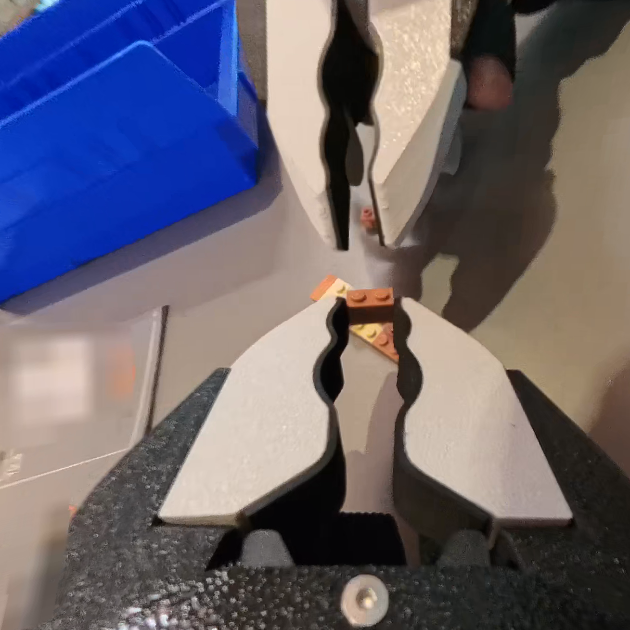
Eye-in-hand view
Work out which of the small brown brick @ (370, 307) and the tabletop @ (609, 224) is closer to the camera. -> the small brown brick
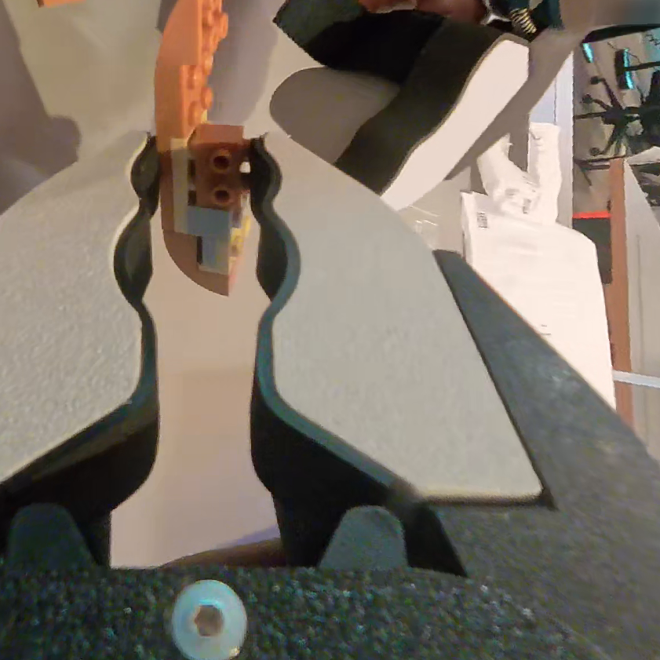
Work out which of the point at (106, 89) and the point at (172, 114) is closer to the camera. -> the point at (172, 114)
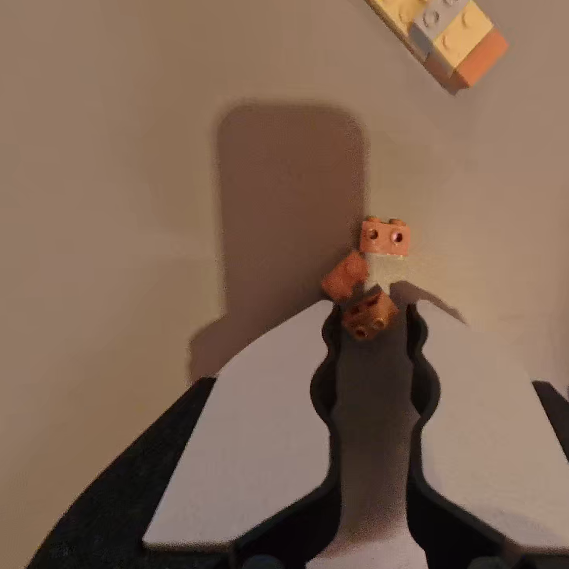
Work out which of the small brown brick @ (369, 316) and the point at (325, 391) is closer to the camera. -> the point at (325, 391)
